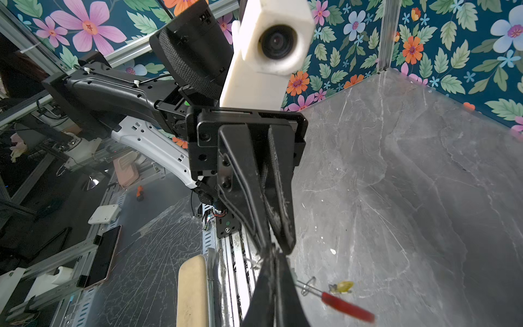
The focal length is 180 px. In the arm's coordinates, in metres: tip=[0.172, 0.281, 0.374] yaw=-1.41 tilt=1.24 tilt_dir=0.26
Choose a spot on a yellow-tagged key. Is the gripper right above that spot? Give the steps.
Yellow-tagged key: at (342, 287)
Going straight down, the gripper lands at: (327, 321)
Gap right in the image: about 0.041 m
Gap up in the image: about 0.049 m
Image right, in the arm's axes = (cos(yaw), sin(yaw)) = (cos(-1.41), sin(-1.41)) = (0.160, -0.987)
Image up, in the arm's axes = (-sin(yaw), cos(yaw)) = (0.987, 0.160)
Move = gap right * image right + gap up * image up = 0.041 * (0.160, -0.987) + 0.049 * (0.987, 0.160) = (0.055, -0.033) m
New position = tip + move = (0.172, 0.281) + (0.055, -0.033) = (0.227, 0.248) m
Length of the move = sqrt(0.055^2 + (-0.033)^2) = 0.064 m
Lined up (within 0.02 m)? 0.064 >= 0.02, so no
